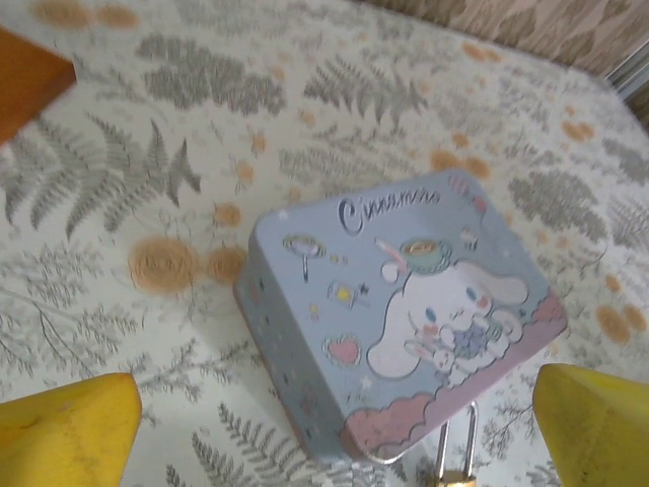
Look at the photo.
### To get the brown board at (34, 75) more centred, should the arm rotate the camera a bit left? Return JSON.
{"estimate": "yes"}

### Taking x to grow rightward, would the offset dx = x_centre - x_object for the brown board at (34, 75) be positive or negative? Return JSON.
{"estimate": "positive"}

